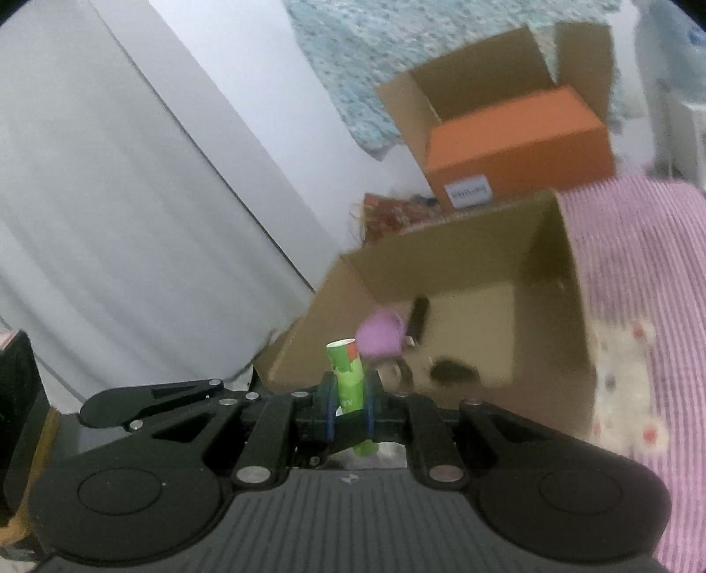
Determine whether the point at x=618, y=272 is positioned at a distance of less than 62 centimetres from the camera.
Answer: yes
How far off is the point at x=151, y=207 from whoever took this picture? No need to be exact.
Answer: 96 centimetres
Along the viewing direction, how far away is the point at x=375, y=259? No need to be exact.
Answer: 43 centimetres
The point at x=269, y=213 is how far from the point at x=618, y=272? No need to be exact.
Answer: 110 centimetres
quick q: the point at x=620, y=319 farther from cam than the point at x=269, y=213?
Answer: no
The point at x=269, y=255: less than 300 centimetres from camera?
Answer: yes
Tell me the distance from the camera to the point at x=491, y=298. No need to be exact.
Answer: 37 centimetres
